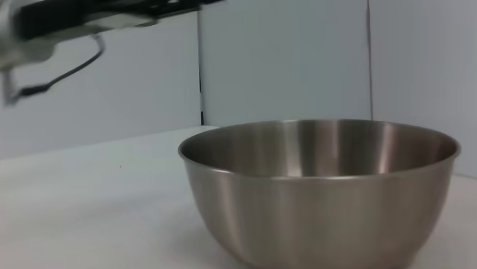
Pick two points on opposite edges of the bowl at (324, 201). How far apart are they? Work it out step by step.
True size ≈ 18.1 cm
Edge pixels: (196, 200), (444, 200)
Apparent size = 444 − 196 = 248 px
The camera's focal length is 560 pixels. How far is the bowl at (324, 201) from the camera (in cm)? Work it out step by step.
Distance from the camera = focal length × true size ÷ apparent size = 560 × 18.1 ÷ 248 = 40.9 cm
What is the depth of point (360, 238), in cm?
38.3
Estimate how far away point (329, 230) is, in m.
0.38
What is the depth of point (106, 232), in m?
0.55
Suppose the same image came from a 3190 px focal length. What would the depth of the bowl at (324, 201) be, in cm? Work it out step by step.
Distance from the camera = focal length × true size ÷ apparent size = 3190 × 18.1 ÷ 248 = 232.8 cm
